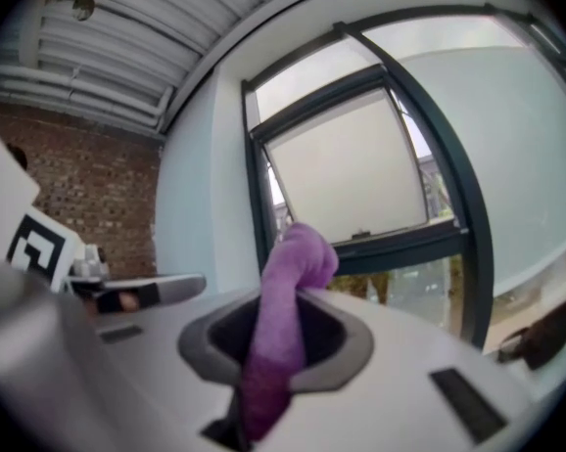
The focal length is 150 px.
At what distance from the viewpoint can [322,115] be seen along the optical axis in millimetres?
664

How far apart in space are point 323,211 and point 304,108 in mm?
578

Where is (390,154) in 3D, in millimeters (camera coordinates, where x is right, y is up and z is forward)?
(529, 343, 587)

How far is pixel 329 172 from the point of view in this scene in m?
0.764

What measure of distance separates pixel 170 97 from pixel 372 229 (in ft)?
6.675

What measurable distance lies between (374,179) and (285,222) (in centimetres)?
56.8

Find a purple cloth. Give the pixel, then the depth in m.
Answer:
[282,323], 0.083 m

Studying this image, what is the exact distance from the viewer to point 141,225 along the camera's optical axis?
3.123 feet

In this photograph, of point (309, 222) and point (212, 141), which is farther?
point (309, 222)

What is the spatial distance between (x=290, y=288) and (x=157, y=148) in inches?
72.51

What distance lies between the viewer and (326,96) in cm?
54.9

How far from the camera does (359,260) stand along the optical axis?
1.613 feet

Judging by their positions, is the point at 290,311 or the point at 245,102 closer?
the point at 290,311

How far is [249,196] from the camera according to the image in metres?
0.760

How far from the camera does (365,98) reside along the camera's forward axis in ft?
1.756

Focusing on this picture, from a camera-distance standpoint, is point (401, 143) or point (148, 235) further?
point (148, 235)

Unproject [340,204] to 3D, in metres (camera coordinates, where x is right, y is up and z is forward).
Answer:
(0.321, 0.115, 0.794)

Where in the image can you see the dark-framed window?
[352,179]

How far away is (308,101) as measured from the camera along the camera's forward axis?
23.12 inches
